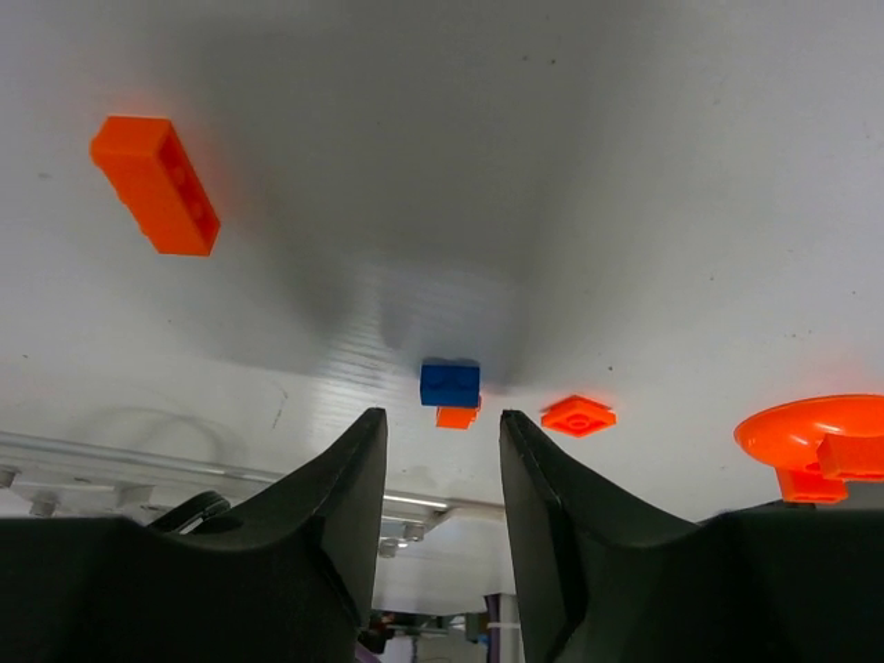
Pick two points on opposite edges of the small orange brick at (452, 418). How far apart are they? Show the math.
True size ≈ 1.2 cm
Opposite edges: (435, 419), (477, 418)
Size in pixels = sqrt((477 - 435)^2 + (419 - 418)^2) = 42 px
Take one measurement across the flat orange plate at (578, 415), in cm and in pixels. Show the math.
True size ≈ 2.1 cm
Opposite edges: (544, 408), (613, 425)
Size in pixels = sqrt((613 - 544)^2 + (425 - 408)^2) = 71 px
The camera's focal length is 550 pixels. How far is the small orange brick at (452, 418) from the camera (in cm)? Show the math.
Distance from the camera = focal length * true size / size in pixels = 550 * 1.2 / 42 = 15.7 cm
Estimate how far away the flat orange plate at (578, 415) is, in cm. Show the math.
Distance from the camera = focal length * true size / size in pixels = 550 * 2.1 / 71 = 16.3 cm
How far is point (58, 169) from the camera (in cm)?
9.0
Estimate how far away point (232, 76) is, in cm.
7.3
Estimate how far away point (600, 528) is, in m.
0.07
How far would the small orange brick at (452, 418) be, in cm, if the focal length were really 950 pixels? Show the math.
Distance from the camera = focal length * true size / size in pixels = 950 * 1.2 / 42 = 27.1 cm
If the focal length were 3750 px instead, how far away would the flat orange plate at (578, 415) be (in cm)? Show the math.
Distance from the camera = focal length * true size / size in pixels = 3750 * 2.1 / 71 = 110.9 cm
